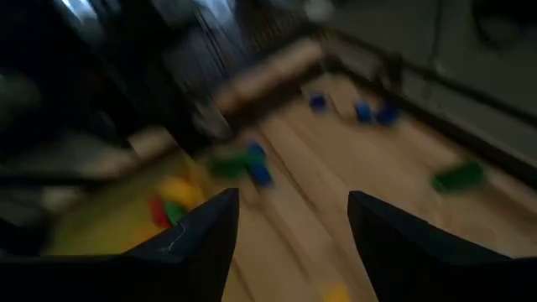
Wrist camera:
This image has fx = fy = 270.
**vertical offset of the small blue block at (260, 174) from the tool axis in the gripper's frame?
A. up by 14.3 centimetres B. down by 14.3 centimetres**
B

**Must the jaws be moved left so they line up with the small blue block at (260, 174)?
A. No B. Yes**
B

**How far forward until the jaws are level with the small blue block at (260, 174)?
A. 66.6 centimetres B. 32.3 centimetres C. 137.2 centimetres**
B

